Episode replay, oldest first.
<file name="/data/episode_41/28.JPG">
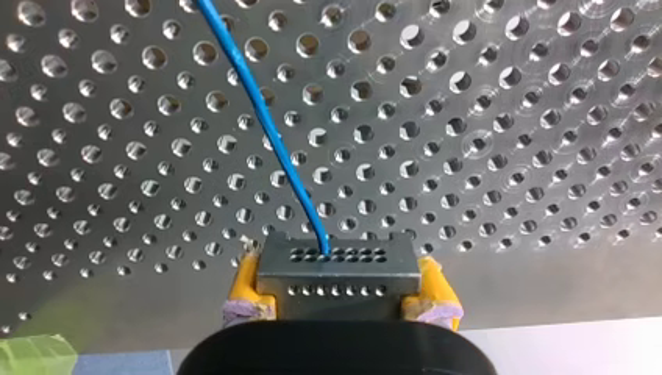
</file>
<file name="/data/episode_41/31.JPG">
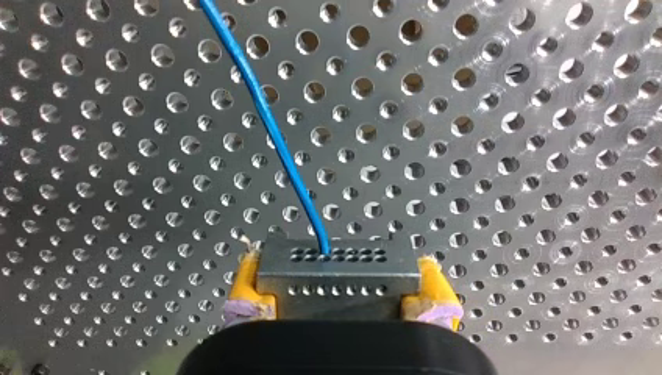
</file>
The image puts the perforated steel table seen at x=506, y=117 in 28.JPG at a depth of 203mm.
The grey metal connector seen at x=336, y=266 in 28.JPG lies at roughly 118mm from the camera.
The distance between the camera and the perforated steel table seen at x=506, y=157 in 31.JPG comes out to 206mm.
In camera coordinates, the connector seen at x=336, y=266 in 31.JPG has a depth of 117mm.
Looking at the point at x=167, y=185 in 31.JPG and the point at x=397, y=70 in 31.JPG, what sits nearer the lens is the point at x=397, y=70 in 31.JPG.
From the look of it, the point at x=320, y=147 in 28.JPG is 207mm from the camera.
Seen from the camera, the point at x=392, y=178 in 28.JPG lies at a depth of 217mm.
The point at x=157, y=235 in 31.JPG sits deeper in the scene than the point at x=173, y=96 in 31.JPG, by 43mm.
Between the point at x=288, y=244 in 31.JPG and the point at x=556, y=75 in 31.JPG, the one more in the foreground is the point at x=288, y=244 in 31.JPG.
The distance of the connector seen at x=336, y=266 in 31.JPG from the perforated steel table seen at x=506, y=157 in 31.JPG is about 121mm.
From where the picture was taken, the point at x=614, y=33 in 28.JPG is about 180mm away.
